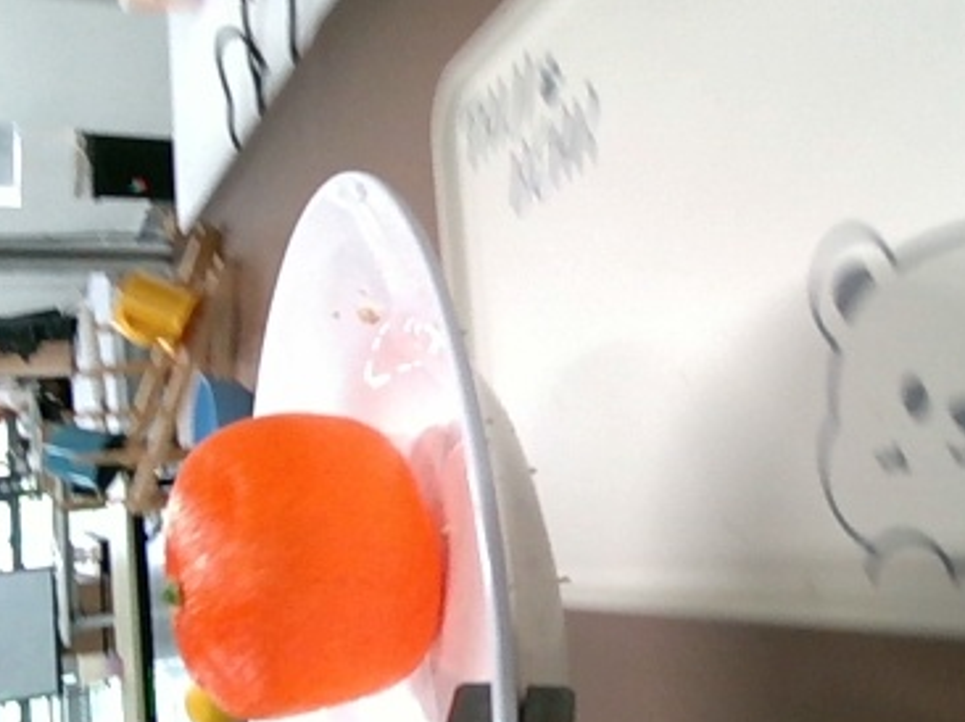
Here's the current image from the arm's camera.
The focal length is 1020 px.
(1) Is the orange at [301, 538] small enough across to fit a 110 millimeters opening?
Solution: yes
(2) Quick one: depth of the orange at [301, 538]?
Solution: 222 millimeters
